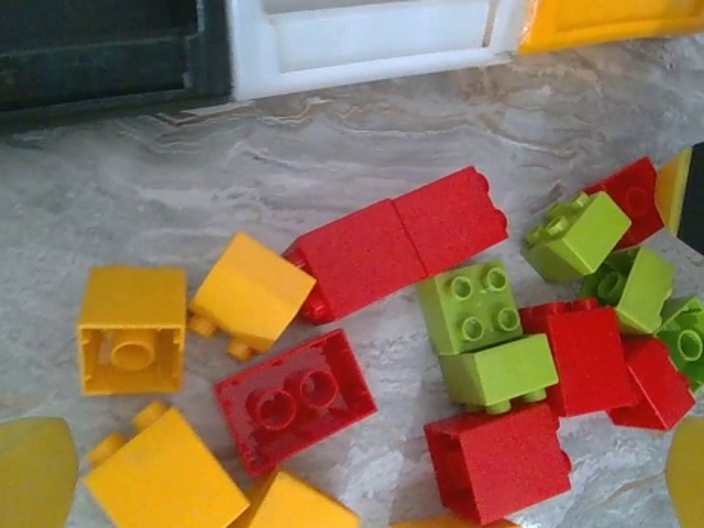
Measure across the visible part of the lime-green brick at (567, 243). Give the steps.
Real size ≈ 4.2 cm
Edge pixels: (540, 272), (611, 200)
Apparent size = √((611 − 540)² + (272 − 200)²) = 101 px
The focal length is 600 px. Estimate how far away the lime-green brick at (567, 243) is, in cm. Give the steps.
Distance from the camera = focal length × real size / apparent size = 600 × 4.2 / 101 = 25.0 cm
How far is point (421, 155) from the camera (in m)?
0.262
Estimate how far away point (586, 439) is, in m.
0.254
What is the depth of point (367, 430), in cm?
22.8
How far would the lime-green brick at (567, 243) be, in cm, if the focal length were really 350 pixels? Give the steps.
Distance from the camera = focal length × real size / apparent size = 350 × 4.2 / 101 = 14.6 cm
